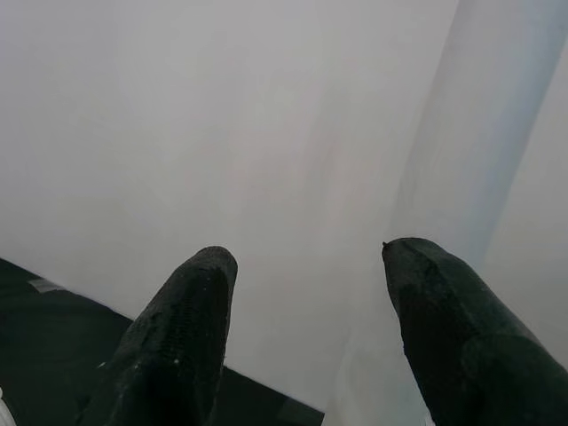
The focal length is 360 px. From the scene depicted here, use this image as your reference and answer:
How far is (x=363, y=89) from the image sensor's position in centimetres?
32.1

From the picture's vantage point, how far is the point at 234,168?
38.2 cm

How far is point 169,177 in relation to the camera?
16.19 inches

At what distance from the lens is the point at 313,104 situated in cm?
33.9

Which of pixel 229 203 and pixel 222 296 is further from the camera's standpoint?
pixel 229 203

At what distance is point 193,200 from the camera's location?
0.408 metres

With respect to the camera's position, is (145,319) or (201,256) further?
(201,256)

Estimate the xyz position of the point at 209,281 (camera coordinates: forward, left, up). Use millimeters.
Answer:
(76, 16, -14)

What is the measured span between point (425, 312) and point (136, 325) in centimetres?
5.7

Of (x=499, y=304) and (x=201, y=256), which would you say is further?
(x=201, y=256)

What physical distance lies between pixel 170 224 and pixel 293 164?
6.65 inches

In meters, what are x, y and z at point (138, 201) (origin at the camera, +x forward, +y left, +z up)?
(0.432, 0.180, 0.017)

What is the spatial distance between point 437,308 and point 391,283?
2.3 cm

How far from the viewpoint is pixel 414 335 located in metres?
0.077

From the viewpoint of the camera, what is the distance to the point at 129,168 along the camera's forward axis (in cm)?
42.7

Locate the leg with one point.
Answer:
(485, 134)

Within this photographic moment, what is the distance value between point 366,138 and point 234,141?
0.446 ft

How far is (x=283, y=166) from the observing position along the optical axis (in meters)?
0.363
